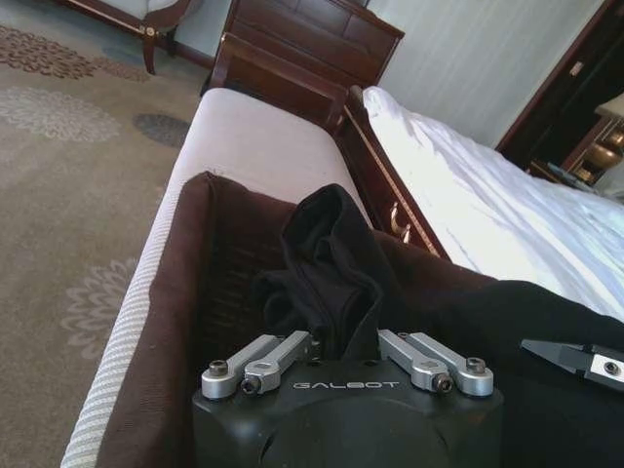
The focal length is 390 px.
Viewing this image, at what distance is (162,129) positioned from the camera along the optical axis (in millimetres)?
1877

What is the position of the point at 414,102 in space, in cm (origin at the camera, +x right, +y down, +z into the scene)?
(91.2, -123.3, 345.8)

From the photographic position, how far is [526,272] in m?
0.556

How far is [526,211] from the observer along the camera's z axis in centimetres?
91.7

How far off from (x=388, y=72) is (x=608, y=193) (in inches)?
74.53

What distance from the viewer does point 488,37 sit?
321.6 centimetres

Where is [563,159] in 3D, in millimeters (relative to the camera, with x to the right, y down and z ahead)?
(2281, -736, 3496)

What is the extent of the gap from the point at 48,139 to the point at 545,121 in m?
3.812

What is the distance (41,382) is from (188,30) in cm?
282.6

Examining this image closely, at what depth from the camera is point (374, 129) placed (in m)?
1.196

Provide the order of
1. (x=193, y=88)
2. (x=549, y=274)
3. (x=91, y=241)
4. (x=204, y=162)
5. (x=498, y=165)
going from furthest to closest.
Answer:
(x=193, y=88) → (x=498, y=165) → (x=91, y=241) → (x=204, y=162) → (x=549, y=274)

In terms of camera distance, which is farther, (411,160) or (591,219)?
(591,219)

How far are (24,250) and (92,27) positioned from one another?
226.1 cm

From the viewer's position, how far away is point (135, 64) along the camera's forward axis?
2372 millimetres

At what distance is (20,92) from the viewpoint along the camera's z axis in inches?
61.67

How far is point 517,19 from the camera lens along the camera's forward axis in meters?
3.160

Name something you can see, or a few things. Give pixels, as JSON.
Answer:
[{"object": "black T-shirt", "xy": [327, 257]}]

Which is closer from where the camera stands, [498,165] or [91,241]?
[91,241]
